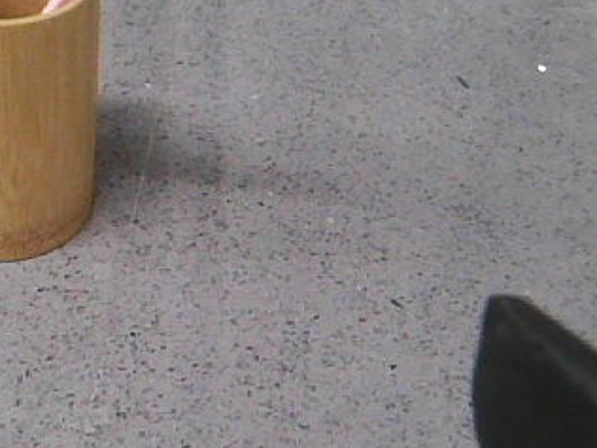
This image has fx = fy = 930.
1. Where along the depth axis is the surface at (509, 433), counting from the camera?
From where the picture was taken, the surface at (509, 433) is about 111mm away.
2. Depth of the surface at (221, 409) from the viewer?
By my estimate, the surface at (221, 409) is 372mm from the camera.
3. How far is the surface at (199, 180) from where the picture was taken?
The surface at (199, 180) sits 454mm from the camera.
4. Need depth of the surface at (106, 150) from the camera.
Along the camera's viewing axis, the surface at (106, 150) is 456mm out.
5. Range to the surface at (68, 384)?
The camera depth at the surface at (68, 384) is 365mm.
6. Find the distance between the surface at (199, 180) and the surface at (324, 21).
The surface at (199, 180) and the surface at (324, 21) are 165mm apart.
